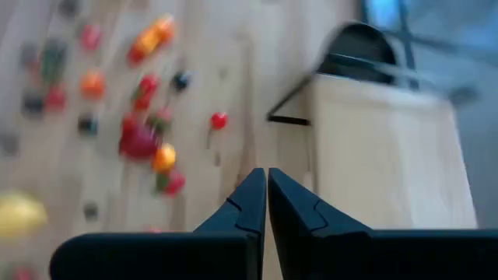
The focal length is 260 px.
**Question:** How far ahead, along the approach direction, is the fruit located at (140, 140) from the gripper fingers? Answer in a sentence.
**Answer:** The forward offset of the fruit located at (140, 140) from the gripper's fingertips along the tool axis is 20.2 cm.

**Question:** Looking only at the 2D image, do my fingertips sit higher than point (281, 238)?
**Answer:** Yes.

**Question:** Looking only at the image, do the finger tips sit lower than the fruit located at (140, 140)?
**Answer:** Yes.

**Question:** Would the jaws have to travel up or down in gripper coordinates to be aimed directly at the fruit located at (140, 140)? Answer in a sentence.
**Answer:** To aim directly at the fruit located at (140, 140), the end effector must shift, in its own frame, down.

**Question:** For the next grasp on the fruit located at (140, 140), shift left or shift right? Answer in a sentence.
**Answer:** Measured against the claw, the fruit located at (140, 140) lies left.

